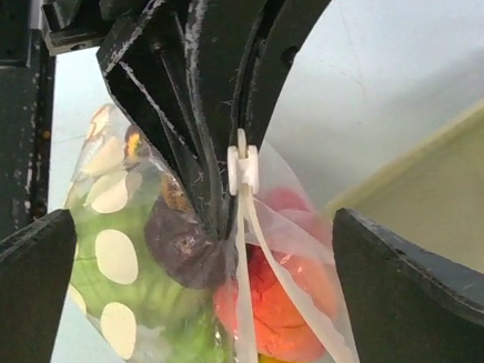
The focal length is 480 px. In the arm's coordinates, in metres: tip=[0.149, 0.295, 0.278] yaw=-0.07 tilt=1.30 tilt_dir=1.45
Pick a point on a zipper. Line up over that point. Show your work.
Zipper: at (243, 170)
Where the gripper would land: (181, 259)
Error right in the picture ≈ 0.014 m
Error up in the picture ≈ 0.018 m
Picture right, in the arm's axes = (cos(yaw), sin(yaw)) = (cos(-0.07), sin(-0.07)) = (0.998, -0.070)
Picture up, in the arm's axes = (-sin(yaw), cos(yaw)) = (0.070, 0.998)
Move = error right * picture right + error up * picture up = 0.014 * (0.998, -0.070) + 0.018 * (0.070, 0.998) = (0.015, 0.017) m
Goal = tip + move = (0.149, 0.295) + (0.015, 0.017) = (0.164, 0.312) m
Length of the move = sqrt(0.015^2 + 0.017^2) = 0.023 m
Lined up already (within 0.02 m)? 0.023 >= 0.02, so no
